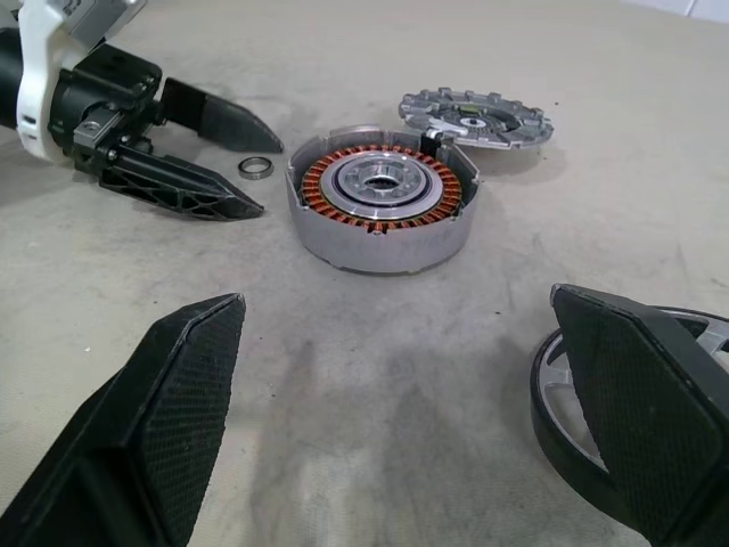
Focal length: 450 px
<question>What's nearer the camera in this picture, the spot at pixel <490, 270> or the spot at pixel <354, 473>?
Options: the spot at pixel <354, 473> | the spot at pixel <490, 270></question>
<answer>the spot at pixel <354, 473></answer>
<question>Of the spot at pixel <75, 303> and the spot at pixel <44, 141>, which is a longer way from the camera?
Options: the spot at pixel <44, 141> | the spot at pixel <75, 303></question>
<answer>the spot at pixel <44, 141></answer>
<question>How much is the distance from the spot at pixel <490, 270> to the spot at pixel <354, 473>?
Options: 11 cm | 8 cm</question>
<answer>11 cm</answer>
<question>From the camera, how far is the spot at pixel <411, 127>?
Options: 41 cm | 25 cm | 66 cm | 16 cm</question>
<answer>25 cm</answer>
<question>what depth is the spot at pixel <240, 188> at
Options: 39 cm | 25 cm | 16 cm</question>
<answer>25 cm</answer>
